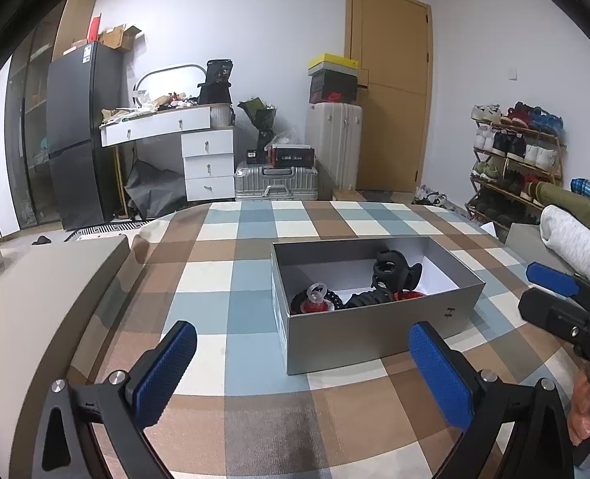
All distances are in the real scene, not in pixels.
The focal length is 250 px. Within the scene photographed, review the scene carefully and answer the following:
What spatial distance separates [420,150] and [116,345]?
2582 mm

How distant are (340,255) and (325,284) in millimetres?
36

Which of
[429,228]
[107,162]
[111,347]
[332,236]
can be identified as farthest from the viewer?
[107,162]

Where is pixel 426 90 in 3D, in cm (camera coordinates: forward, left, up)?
(183.4, -123.6, 144.9)

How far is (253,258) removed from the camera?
1.067 feet

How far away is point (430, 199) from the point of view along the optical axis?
1.842 m

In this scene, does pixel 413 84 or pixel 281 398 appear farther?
pixel 413 84

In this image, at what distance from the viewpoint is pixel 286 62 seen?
1594 millimetres

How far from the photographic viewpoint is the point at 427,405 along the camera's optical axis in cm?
13.8

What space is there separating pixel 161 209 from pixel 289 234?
1510mm

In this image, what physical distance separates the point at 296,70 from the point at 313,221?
69.42 inches

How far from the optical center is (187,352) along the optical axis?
9.2cm

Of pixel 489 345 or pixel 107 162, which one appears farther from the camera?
pixel 107 162

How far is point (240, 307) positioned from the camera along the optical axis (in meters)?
0.240

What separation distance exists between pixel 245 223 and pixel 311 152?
1.047m

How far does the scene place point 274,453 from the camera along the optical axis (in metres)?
0.112

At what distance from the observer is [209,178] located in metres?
1.544

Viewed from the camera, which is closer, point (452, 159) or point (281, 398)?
point (281, 398)

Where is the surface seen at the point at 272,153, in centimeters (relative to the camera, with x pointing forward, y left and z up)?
(134.1, 13.0, 48.3)

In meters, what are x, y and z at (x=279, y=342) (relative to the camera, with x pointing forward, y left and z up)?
(0.202, 0.014, -0.088)

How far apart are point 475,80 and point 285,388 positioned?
2274mm

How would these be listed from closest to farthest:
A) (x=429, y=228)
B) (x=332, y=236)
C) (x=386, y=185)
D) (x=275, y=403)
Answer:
(x=275, y=403) < (x=332, y=236) < (x=429, y=228) < (x=386, y=185)

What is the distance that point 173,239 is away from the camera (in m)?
0.363
